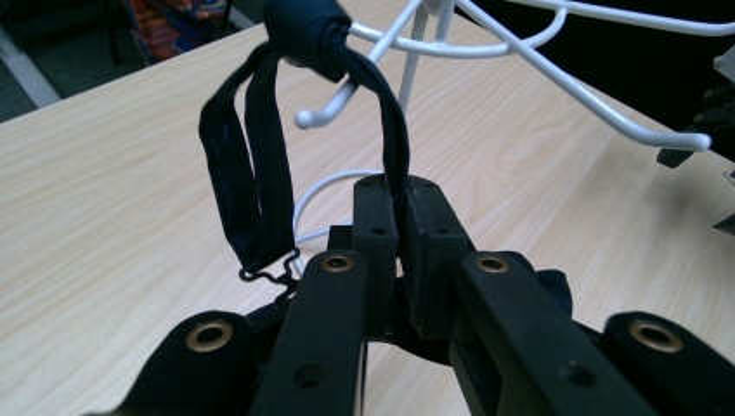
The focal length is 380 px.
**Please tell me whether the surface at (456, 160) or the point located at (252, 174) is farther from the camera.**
the surface at (456, 160)

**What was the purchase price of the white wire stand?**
The price of the stand cannot be determined from the photo.

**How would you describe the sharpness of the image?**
The image is somewhat soft and grainy, without crisp fine detail.

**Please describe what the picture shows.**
The picture shows a black gripper holding a strip of dark fabric that is knotted near a white wire stand, above a light wood-grain surface.

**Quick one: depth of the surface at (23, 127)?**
I'd say 33.5 centimeters.

